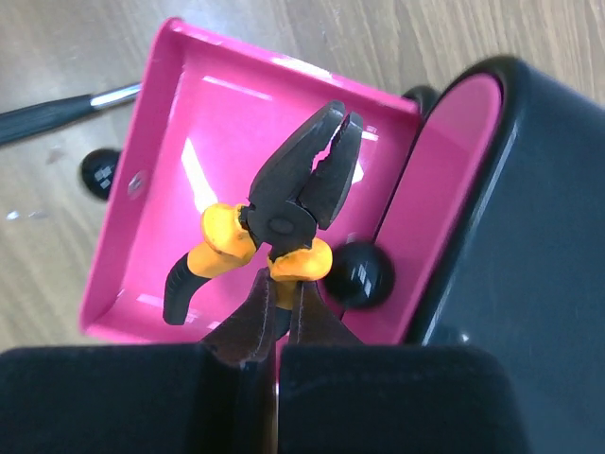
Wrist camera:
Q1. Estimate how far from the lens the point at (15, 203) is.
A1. about 10.2in

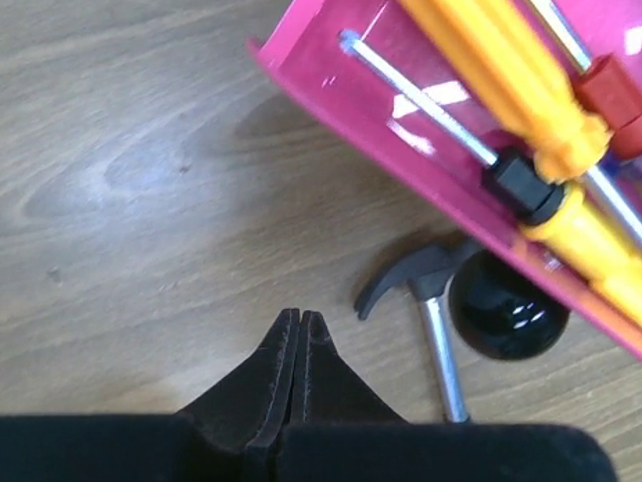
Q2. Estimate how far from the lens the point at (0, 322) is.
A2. about 9.1in

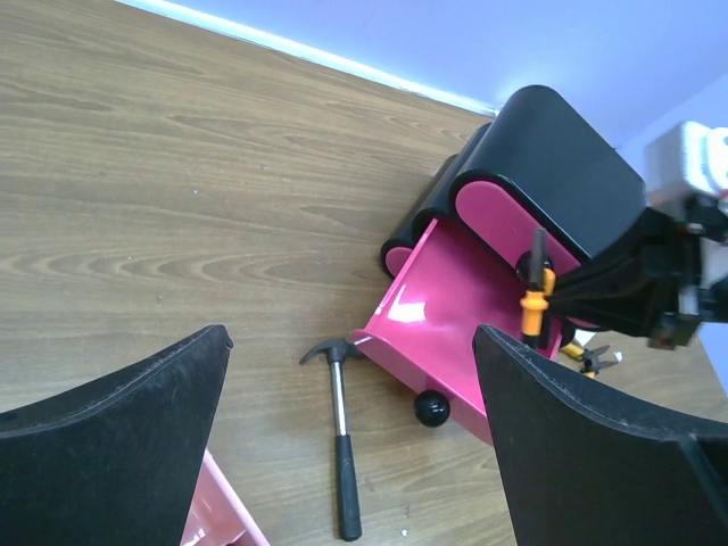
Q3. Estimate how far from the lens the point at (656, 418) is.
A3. about 2.8in

